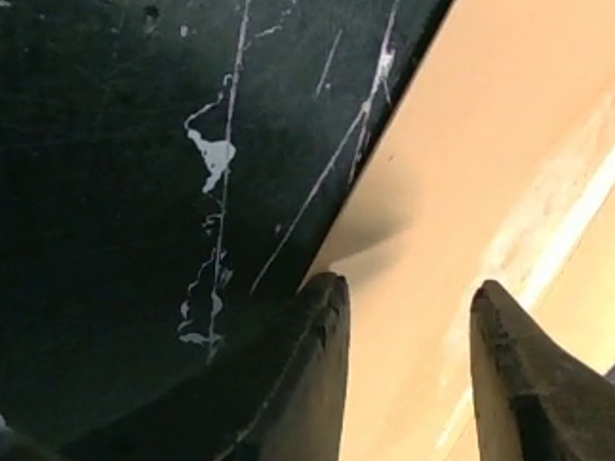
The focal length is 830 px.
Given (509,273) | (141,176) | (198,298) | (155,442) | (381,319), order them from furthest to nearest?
(509,273)
(381,319)
(198,298)
(141,176)
(155,442)

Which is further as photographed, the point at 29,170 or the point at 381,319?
the point at 381,319

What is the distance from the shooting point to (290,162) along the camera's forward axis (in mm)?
124

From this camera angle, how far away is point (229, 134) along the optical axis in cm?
11.2

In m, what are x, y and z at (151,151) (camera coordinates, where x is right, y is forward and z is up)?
(-0.019, 0.105, 0.010)

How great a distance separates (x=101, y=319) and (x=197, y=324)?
0.02 meters

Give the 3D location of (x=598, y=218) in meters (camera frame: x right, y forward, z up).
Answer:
(0.083, 0.227, 0.003)

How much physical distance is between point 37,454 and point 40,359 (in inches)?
3.05

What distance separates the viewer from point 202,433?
79 mm

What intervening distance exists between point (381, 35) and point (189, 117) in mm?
33

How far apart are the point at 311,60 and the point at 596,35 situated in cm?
7.2

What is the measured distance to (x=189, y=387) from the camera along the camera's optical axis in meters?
0.10

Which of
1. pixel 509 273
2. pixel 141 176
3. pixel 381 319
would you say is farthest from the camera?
pixel 509 273

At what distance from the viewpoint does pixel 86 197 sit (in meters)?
0.10

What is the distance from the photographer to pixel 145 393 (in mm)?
135

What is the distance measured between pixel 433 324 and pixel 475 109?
62 millimetres

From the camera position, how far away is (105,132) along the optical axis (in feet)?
0.32

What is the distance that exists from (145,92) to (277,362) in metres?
0.04

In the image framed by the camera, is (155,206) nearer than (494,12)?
Yes

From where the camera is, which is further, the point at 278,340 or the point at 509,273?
the point at 509,273

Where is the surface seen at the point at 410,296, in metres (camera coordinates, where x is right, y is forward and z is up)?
(0.022, 0.174, -0.014)

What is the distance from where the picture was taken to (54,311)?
11.1 centimetres

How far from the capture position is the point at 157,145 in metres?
0.10
